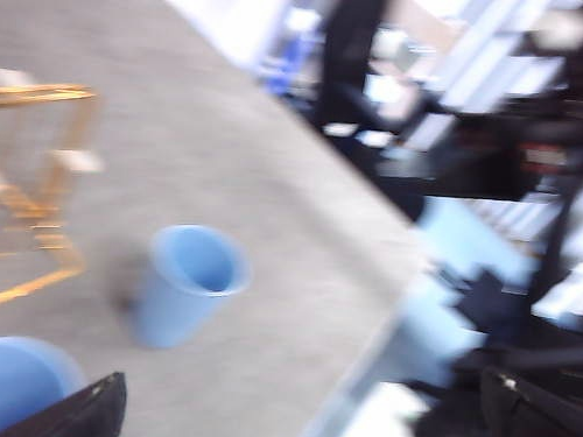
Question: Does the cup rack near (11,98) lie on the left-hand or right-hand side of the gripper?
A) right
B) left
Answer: B)

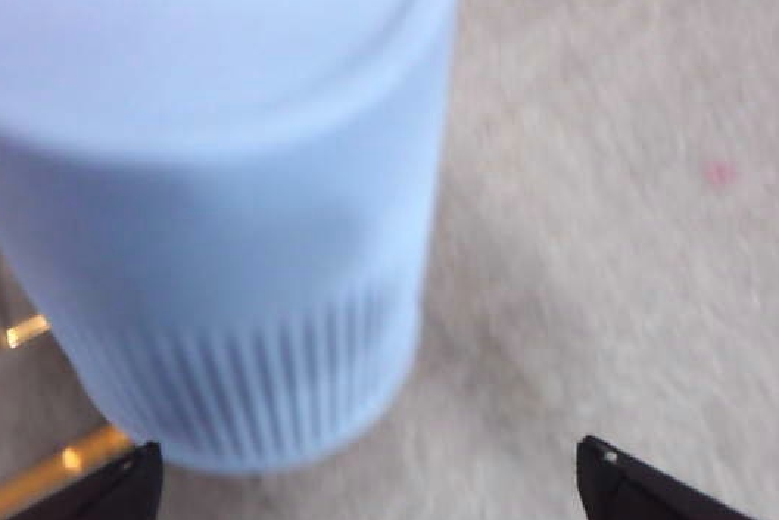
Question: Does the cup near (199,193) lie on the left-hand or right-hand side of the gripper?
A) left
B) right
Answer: A)

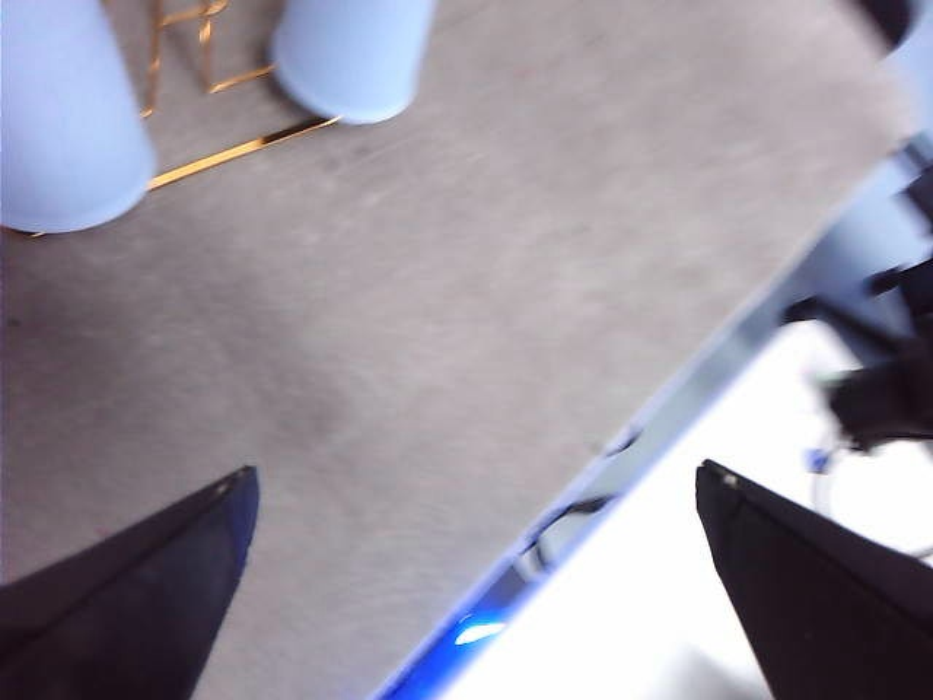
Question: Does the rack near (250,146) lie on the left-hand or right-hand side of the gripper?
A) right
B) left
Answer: B)

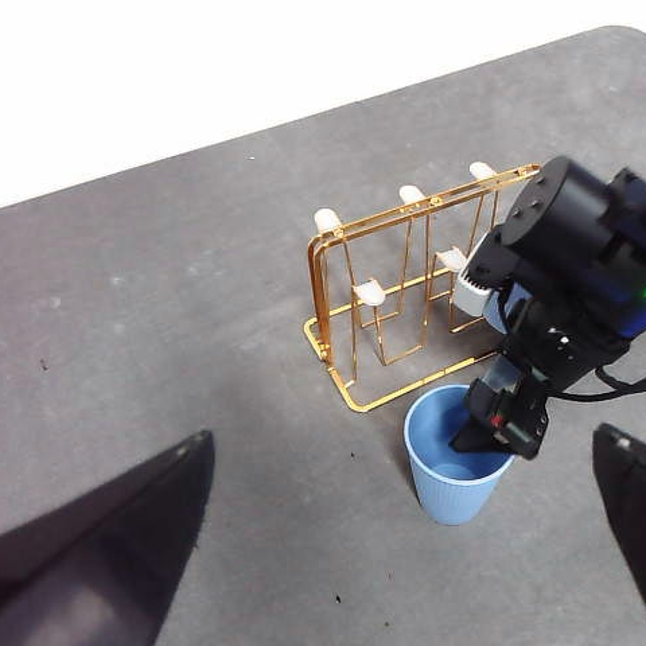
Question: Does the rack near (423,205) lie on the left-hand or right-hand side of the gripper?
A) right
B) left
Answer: A)

